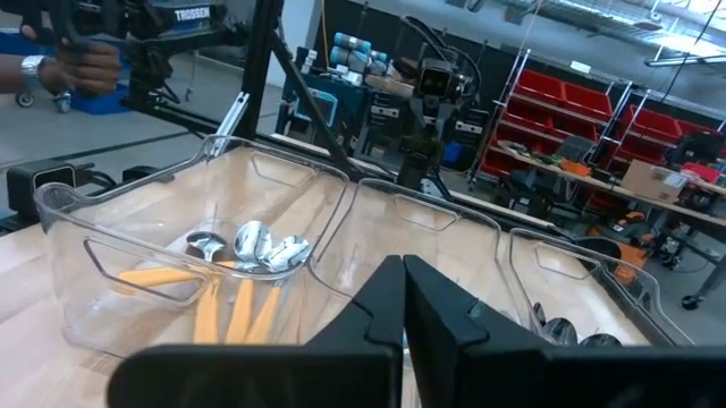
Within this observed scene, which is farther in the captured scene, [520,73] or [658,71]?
[658,71]

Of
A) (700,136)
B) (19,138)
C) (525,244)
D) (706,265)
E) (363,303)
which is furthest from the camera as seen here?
(706,265)

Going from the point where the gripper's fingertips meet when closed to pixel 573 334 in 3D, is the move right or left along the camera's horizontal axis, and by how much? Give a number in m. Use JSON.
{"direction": "right", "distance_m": 0.208}

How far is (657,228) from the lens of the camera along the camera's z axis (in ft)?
10.081

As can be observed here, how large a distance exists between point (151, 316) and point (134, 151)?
221.7cm

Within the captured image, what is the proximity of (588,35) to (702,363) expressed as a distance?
461.2cm

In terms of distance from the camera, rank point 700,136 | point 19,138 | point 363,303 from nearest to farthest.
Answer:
point 363,303
point 19,138
point 700,136

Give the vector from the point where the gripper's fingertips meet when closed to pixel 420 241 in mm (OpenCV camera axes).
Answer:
(63, 30, 386)

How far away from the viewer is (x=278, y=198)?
48.9cm

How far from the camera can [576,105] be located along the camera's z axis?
3.202 metres

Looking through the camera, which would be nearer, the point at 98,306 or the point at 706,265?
the point at 98,306

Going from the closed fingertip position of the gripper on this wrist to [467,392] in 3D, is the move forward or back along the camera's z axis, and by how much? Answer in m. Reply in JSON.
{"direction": "back", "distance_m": 0.053}

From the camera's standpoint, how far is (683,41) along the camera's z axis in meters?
3.592

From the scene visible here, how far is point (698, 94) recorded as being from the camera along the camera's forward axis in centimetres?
352.8

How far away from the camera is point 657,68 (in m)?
3.634

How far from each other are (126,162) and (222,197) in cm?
187.6

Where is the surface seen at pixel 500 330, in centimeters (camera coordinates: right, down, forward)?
(2.3, 2.1, 6.2)

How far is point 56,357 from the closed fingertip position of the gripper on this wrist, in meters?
0.233

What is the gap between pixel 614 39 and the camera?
3678 mm

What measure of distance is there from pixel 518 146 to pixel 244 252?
323.1cm

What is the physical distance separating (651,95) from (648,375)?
452.9cm

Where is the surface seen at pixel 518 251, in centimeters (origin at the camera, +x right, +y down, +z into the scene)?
(24.2, 7.2, 57.8)

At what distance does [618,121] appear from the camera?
3.403m

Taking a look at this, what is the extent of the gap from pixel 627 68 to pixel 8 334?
472.8cm

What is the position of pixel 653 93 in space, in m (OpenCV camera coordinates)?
(2.808, -1.093, 3.543)

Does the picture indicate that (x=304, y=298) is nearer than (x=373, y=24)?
Yes

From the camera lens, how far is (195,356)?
0.114 ft
